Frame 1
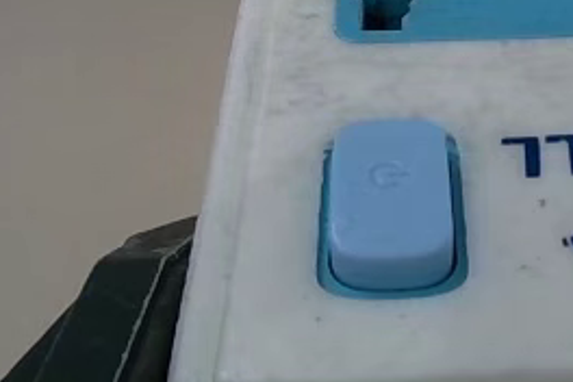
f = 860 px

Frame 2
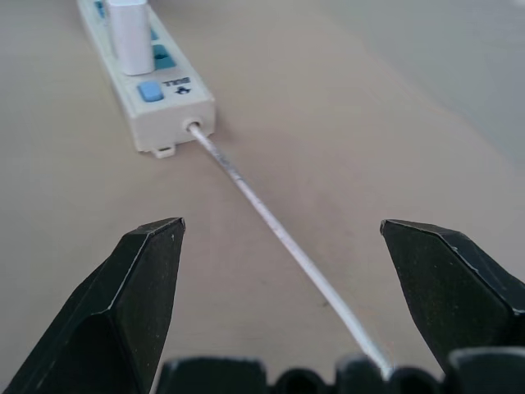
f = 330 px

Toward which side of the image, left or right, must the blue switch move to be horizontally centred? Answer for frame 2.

right

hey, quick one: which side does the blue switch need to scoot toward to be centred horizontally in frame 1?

left

